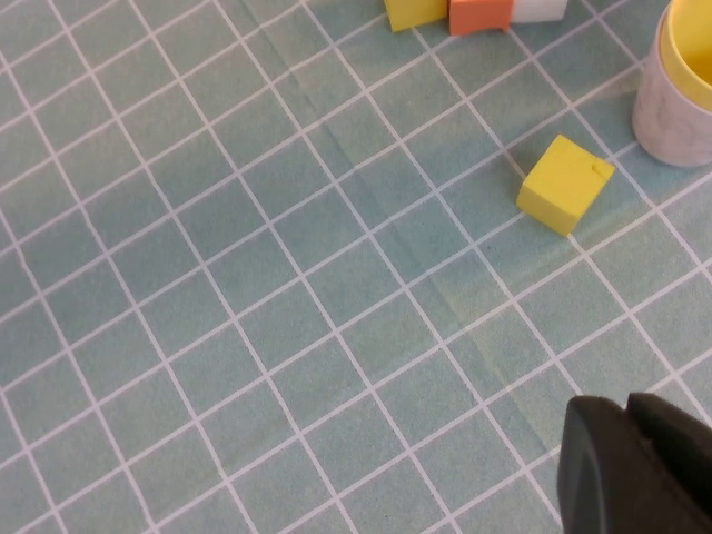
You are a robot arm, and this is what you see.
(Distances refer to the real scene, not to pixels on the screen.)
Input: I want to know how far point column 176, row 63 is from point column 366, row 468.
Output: approx. 28.8 cm
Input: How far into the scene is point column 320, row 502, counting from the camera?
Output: approx. 37.4 cm
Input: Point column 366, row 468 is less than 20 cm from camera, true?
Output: nope
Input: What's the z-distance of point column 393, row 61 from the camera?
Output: approx. 43.2 cm
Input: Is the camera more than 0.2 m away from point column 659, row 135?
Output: yep
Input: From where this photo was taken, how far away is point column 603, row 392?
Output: approx. 37.0 cm
